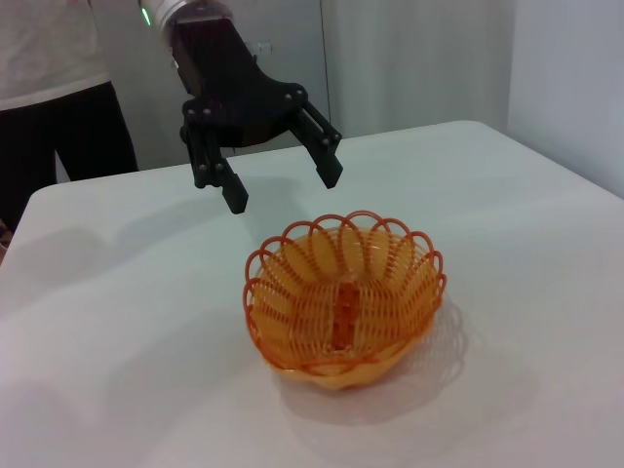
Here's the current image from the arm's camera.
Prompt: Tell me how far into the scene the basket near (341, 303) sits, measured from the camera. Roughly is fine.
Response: 459 mm.

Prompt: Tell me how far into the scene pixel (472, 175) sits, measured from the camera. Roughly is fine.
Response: 696 mm.

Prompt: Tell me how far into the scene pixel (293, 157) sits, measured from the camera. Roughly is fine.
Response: 784 mm.

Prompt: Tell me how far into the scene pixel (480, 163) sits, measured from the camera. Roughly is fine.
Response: 732 mm.

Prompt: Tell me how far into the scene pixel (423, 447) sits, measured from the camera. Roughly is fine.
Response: 350 mm.

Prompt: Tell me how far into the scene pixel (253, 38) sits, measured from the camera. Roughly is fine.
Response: 1677 mm.

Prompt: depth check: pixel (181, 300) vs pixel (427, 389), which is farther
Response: Pixel (181, 300).

